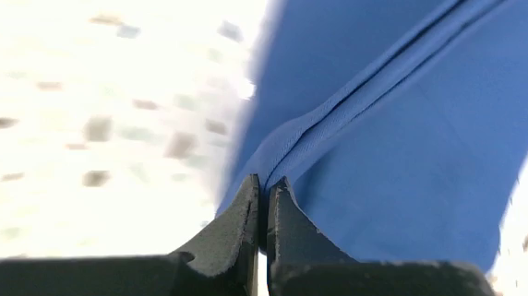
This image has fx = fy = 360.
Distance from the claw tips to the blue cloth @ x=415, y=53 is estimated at 0.241 meters.
